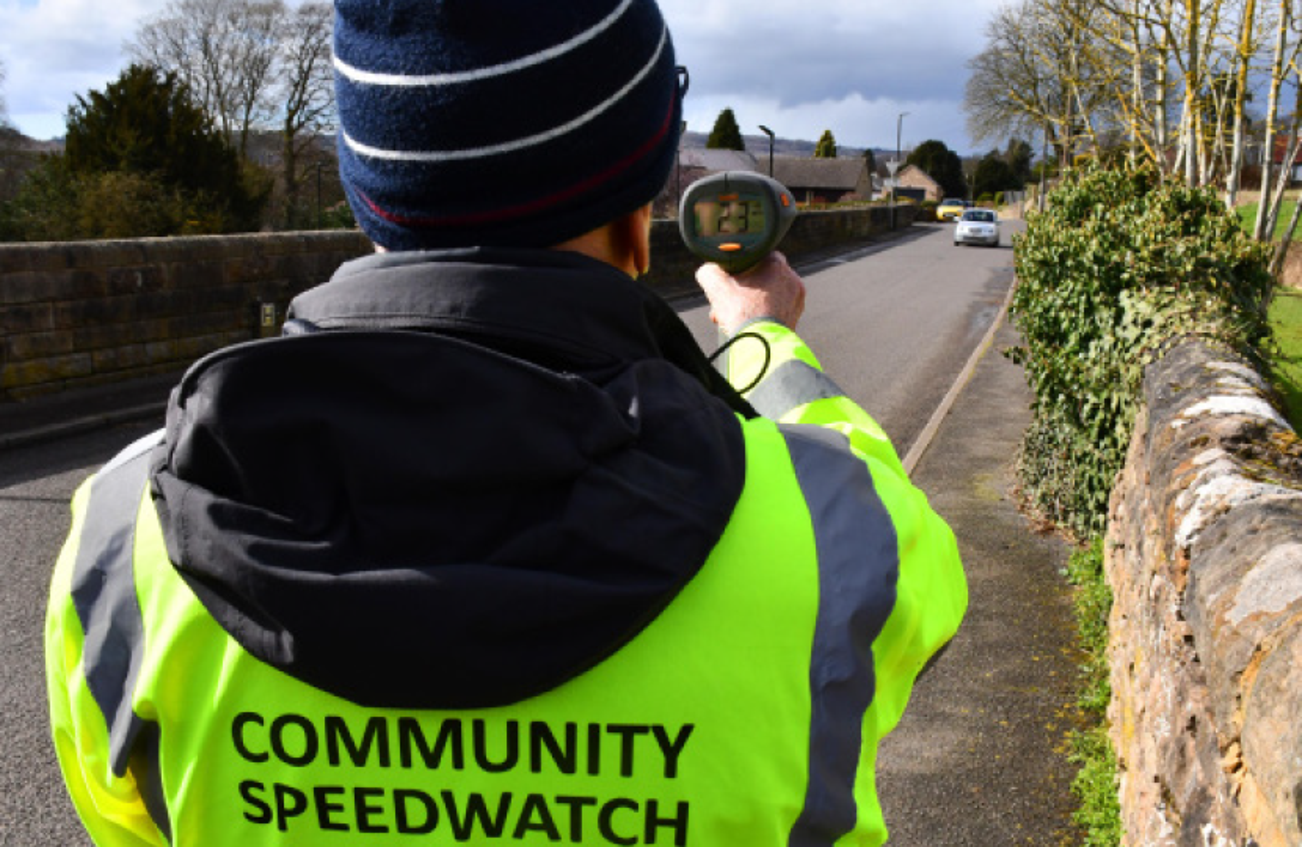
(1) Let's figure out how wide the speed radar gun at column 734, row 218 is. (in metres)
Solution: 0.10
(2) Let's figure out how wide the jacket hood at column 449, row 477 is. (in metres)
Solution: 0.32
